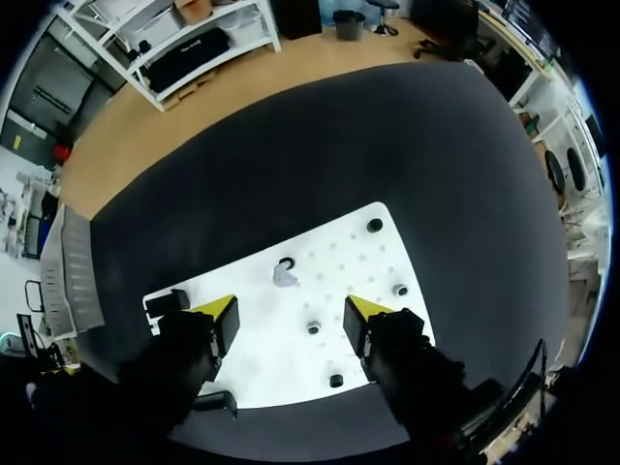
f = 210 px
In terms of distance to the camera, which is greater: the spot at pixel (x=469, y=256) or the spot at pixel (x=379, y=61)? The spot at pixel (x=379, y=61)
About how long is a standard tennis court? A standard tennis court is about 23.77 metres (78 feet) long.
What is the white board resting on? The white board is resting on a large dark table surface.
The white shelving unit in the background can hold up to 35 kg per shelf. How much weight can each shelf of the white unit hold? 35 kg
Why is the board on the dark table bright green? It isn't green; it's white.
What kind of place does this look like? A workshop, lab or office room
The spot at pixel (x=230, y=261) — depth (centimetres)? 19.2 cm
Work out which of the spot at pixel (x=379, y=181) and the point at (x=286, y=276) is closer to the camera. The point at (x=286, y=276)
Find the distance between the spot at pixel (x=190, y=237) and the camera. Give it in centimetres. 20.4 cm
